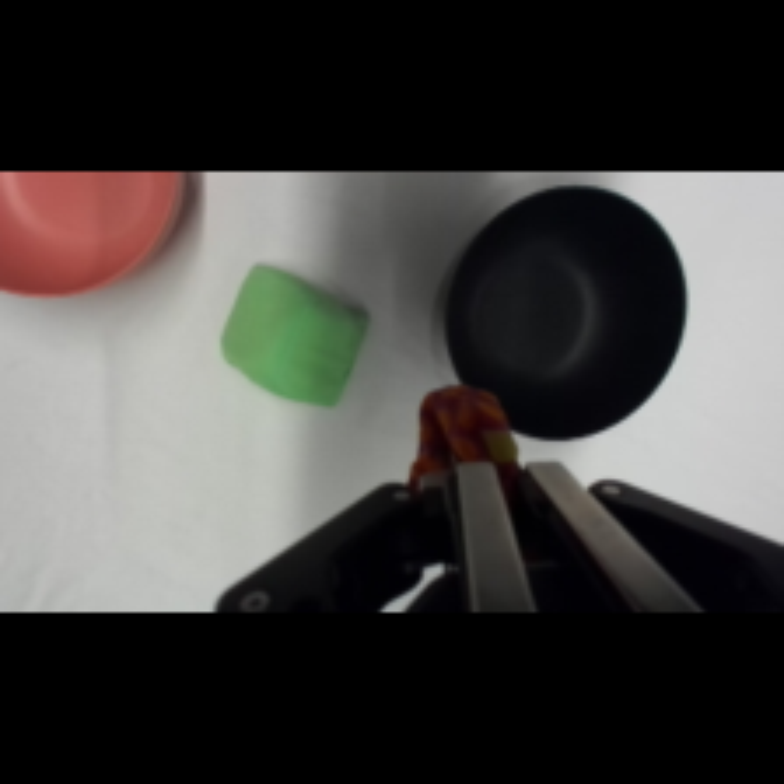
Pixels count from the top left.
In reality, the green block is 3.9 inches wide.
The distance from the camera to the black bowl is 13.9 inches.
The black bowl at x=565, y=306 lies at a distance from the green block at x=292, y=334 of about 8.8 inches.
